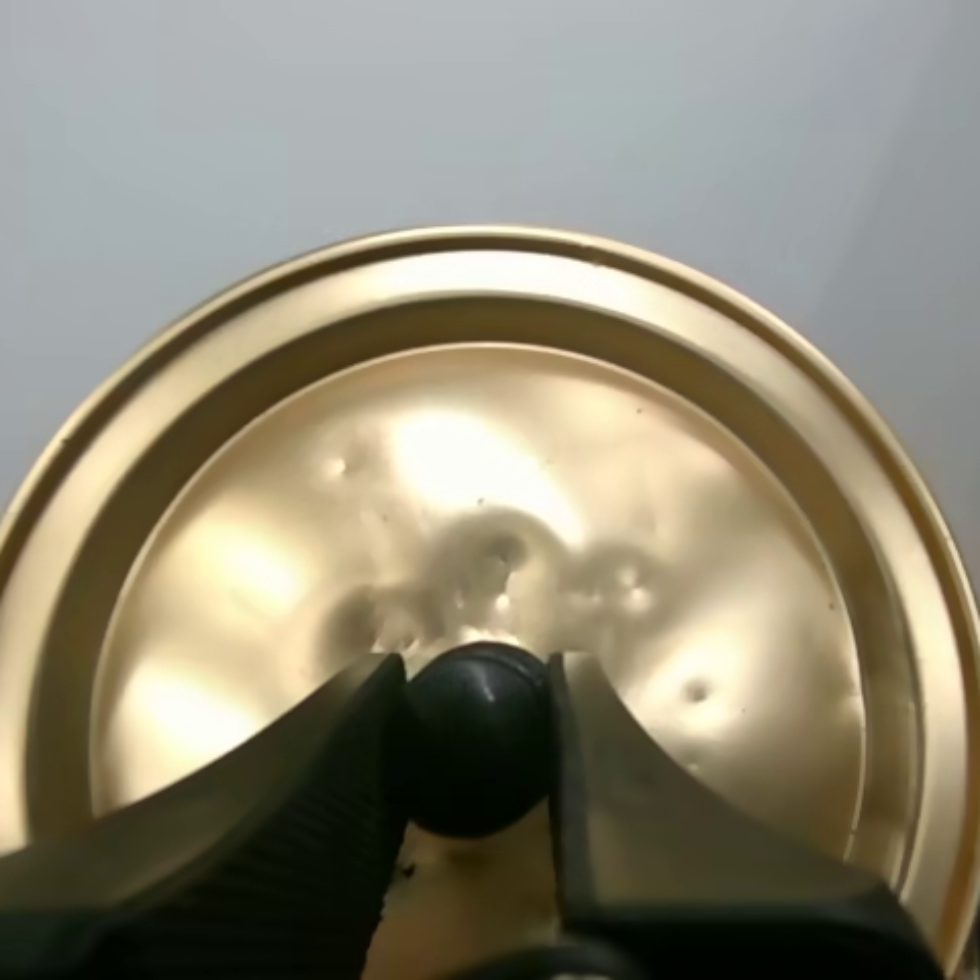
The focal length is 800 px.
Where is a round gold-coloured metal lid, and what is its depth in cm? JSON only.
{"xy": [415, 444], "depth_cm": 14.5}
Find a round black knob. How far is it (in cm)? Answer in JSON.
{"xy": [470, 729], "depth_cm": 11.3}
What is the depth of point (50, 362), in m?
0.332
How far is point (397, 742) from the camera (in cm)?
11.5
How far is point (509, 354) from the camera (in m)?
0.149
